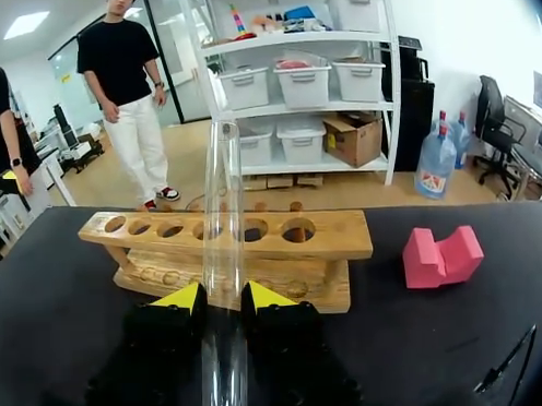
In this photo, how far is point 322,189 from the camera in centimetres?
155.0

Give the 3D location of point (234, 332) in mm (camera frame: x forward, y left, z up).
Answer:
(92, 14, -59)

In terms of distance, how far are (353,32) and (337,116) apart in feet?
1.912

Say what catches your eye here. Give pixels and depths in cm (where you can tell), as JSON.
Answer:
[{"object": "tube", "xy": [222, 209]}, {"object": "pink block", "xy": [446, 253]}, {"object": "rack", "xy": [332, 241], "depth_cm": 13.1}]

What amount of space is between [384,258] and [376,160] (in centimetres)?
143.7

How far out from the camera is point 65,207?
356mm

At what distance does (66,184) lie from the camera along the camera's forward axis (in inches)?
93.25

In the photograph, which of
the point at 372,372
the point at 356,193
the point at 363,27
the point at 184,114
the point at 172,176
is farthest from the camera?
the point at 184,114

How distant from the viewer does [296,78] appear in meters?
1.047

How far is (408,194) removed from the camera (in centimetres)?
138.7

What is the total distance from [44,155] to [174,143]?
5.841ft

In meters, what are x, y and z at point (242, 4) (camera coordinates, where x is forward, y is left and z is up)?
(1.205, 0.128, 1.436)

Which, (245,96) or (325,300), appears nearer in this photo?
(325,300)

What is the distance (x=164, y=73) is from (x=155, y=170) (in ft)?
6.959

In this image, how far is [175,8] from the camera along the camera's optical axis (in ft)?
6.816

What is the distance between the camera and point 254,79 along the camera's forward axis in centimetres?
116.9

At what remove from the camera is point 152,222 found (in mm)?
165

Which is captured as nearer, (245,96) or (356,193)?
(245,96)
